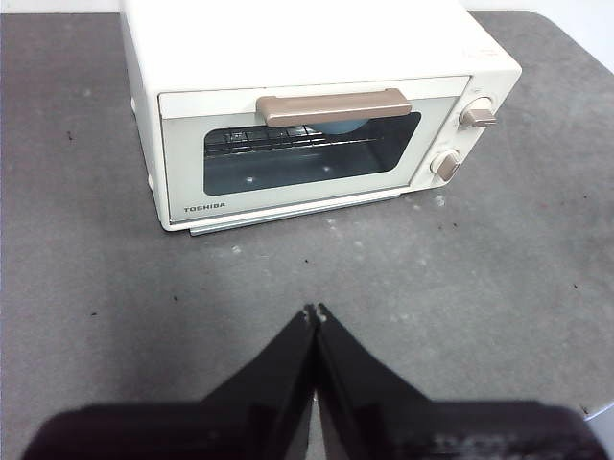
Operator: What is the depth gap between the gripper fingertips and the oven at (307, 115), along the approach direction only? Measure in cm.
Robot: Roughly 25.1 cm ahead of the tips.
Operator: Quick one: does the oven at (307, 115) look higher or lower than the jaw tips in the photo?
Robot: The oven at (307, 115) is higher in the photo.
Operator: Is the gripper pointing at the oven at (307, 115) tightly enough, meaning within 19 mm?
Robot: No.
